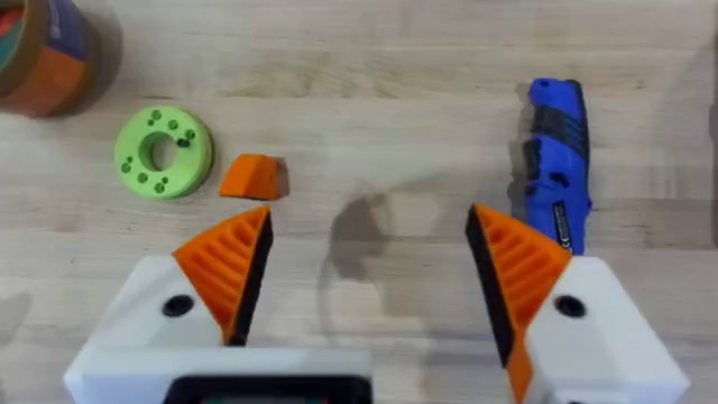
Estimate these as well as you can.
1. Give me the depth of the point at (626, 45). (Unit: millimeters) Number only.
383
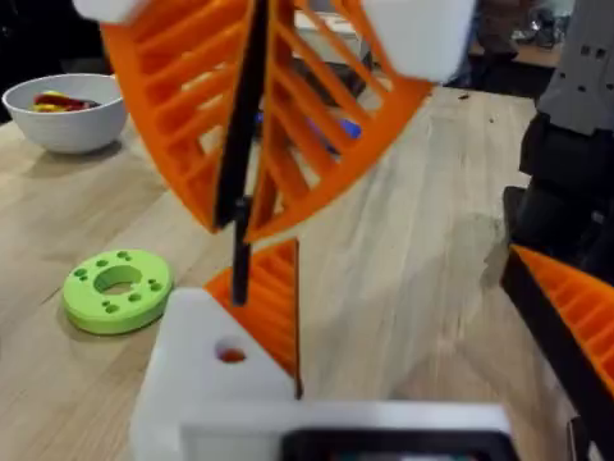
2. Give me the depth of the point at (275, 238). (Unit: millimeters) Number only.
477
